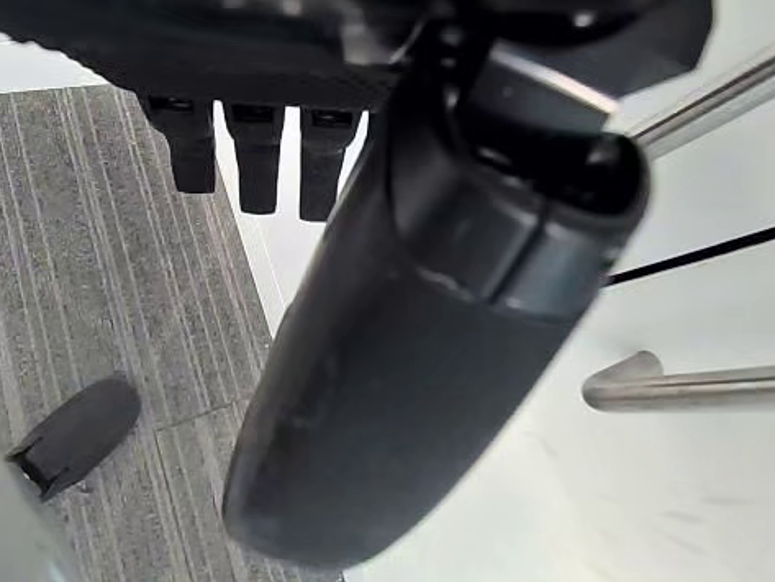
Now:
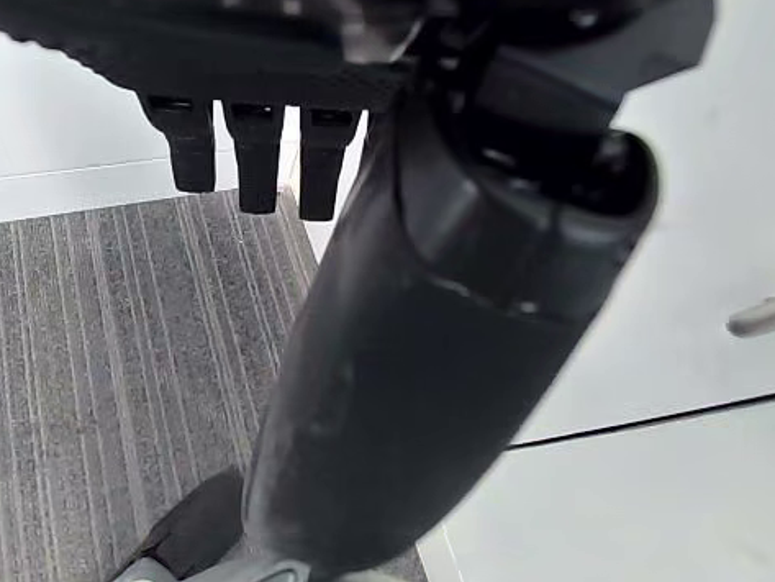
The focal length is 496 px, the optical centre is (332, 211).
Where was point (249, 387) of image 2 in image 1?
[139, 295]
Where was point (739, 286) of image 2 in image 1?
hidden
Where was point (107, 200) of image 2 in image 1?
out of view
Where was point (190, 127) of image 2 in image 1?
on the gripper
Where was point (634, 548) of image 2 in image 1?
hidden
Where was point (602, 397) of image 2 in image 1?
hidden
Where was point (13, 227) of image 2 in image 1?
out of view
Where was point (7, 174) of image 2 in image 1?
out of view
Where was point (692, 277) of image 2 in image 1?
hidden
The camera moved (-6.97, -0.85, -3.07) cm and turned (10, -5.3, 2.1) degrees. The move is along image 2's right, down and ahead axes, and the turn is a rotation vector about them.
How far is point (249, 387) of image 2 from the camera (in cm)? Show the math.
Same point in image 1: (139, 295)
Lens distortion: small
Corrected for the turn = (139, 295) rotated by (-10, 5.3, -2.1) degrees = (187, 390)
Disparity in x = 187 − 249 = -62 px
Pixels from centre = 187 − 332 = -145 px
Depth = (focal length × move right − pixels from centre × move ahead) ÷ disparity = (496 × (-6.97) − (-145) × (-3.07)) ÷ (-62) = (-3457.12 − 445.15) ÷ (-62) = -3902.27 ÷ (-62) = 62.9 cm
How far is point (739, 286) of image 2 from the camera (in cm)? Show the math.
Same point in image 1: hidden, so can't triangulate
Depth ≈ 18.7 cm
